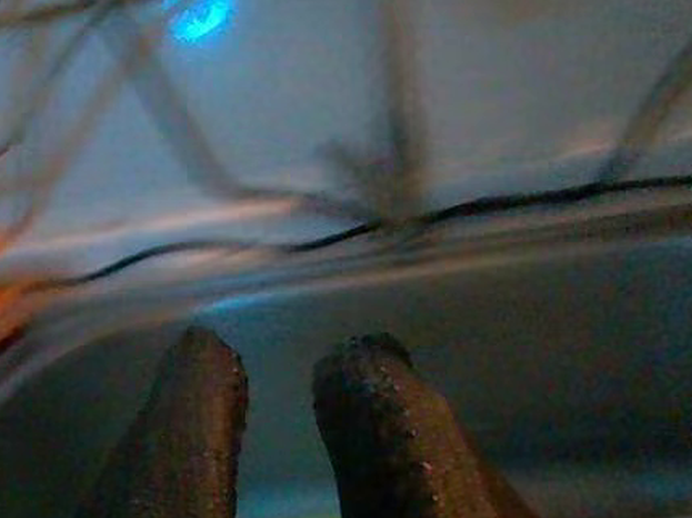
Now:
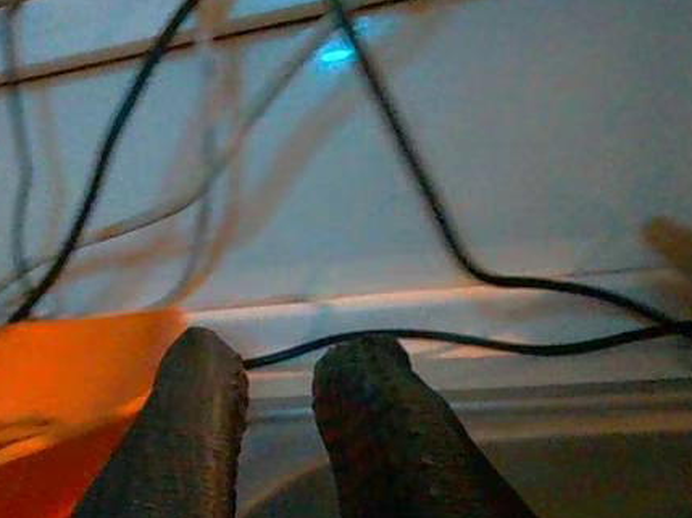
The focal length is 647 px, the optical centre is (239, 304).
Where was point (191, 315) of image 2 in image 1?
[23, 245]
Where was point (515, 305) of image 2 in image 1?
[264, 216]
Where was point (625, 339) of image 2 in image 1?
[338, 234]
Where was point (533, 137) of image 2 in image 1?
[263, 90]
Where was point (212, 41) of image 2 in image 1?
[17, 20]
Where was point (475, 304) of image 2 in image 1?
[244, 218]
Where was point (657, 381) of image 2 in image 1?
[348, 256]
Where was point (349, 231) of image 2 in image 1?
[141, 168]
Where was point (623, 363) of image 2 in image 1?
[333, 249]
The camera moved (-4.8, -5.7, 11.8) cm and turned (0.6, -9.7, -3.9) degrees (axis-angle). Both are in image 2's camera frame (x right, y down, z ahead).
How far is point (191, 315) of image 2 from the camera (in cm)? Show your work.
Same point in image 1: (23, 245)
Lens distortion: small
With the camera's turn undone = (23, 245) rotated by (-0.6, 9.7, 3.9) degrees = (143, 244)
Disparity in y = 244 - 315 = -71 px
Pixels from centre = 244 - 304 = -60 px
Depth = (focal length * move down - pixels from centre * move ahead) / disparity = (647 * (-5.7) - (-60) * 11.8) / (-71) = (-3687.9 - (-708)) / (-71) = -2979.9 / (-71) = 42.0 cm
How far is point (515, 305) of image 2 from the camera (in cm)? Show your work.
Same point in image 1: (264, 216)
Lens distortion: small
With the camera's turn undone = (264, 216) rotated by (-0.6, 9.7, 3.9) degrees = (381, 227)
Disparity in x = 381 - 515 = -134 px
Pixels from centre = 381 - 239 = 142 px
Depth = (focal length * move right - pixels from centre * move ahead) / disparity = (647 * (-4.8) - 142 * 11.8) / (-134) = (-3105.6 - 1675.6) / (-134) = -4781.2 / (-134) = 35.7 cm
